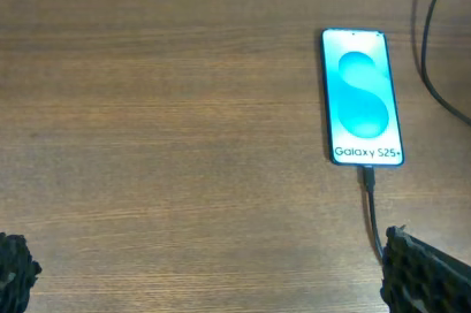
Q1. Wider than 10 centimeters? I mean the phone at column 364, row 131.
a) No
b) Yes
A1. a

